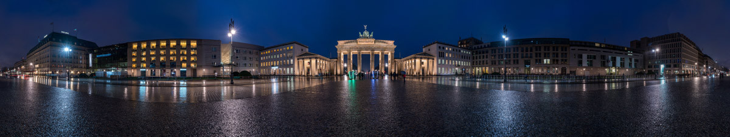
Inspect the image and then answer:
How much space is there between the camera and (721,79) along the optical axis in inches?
1380

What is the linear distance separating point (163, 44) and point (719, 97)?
102 m

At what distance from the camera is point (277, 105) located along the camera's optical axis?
8.54 metres

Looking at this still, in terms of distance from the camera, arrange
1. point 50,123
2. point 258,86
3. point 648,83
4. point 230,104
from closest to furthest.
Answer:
point 50,123, point 230,104, point 258,86, point 648,83

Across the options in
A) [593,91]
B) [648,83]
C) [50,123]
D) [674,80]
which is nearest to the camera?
[50,123]

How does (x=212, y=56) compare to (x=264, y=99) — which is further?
(x=212, y=56)

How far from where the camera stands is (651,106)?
8164mm

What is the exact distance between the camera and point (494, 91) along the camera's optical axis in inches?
586

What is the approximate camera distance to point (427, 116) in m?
6.52

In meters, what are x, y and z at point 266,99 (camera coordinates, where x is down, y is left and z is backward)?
(1.29, 4.16, -10.61)

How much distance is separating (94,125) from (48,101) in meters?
8.15

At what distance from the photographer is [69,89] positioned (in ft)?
54.6

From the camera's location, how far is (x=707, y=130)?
5.02 meters

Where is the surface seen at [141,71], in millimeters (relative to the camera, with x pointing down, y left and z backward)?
(1040, 69485, -78312)

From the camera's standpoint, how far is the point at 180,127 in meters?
5.27

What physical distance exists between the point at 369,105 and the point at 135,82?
1293 inches

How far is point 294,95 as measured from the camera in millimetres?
12250

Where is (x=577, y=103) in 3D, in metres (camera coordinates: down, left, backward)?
(1.27, -7.69, -9.12)

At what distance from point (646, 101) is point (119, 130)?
1638 centimetres

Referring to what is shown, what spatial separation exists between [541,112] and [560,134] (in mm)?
2895

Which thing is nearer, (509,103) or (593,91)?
(509,103)

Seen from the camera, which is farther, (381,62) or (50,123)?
(381,62)

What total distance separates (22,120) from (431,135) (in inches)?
383
